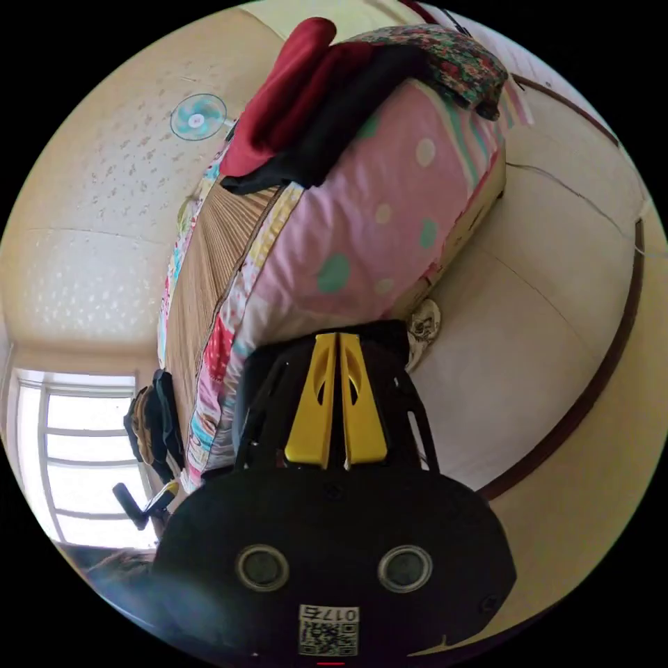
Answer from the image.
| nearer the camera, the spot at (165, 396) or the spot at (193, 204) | spot at (165, 396) |
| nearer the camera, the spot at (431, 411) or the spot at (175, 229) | spot at (431, 411) |
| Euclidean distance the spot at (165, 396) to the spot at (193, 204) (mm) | 1241 |
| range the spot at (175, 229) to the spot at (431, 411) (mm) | 2251 |
